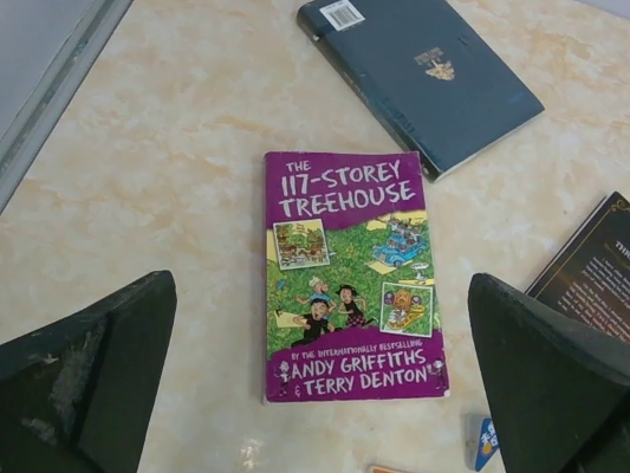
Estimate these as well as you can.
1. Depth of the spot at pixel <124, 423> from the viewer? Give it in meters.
0.114
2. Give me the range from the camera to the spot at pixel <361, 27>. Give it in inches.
19.5
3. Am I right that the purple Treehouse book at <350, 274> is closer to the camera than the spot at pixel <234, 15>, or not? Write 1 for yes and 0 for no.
1
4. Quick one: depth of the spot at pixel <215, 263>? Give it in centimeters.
39.9
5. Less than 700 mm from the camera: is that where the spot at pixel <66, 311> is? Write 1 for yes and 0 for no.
1
